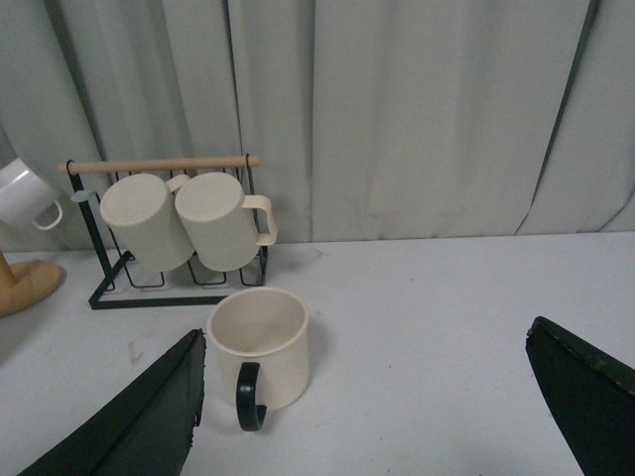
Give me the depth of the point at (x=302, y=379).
approximately 38.4 centimetres

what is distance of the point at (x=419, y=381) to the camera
approximately 41.0 centimetres

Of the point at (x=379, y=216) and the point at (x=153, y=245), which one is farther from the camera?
the point at (x=379, y=216)

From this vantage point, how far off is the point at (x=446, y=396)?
approximately 39.4 centimetres

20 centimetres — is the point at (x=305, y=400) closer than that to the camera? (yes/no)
no

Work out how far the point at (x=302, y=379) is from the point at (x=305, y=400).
approximately 2.5 centimetres

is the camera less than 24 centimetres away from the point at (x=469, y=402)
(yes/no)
no

